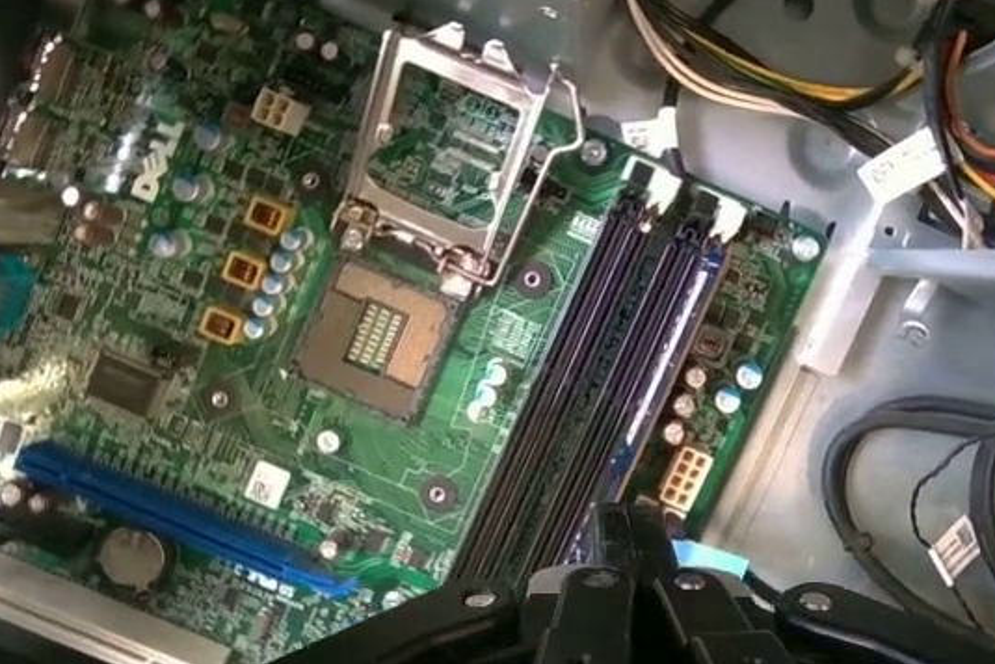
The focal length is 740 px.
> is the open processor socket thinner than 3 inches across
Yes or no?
yes
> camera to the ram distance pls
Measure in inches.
Estimated at 8.5 inches.
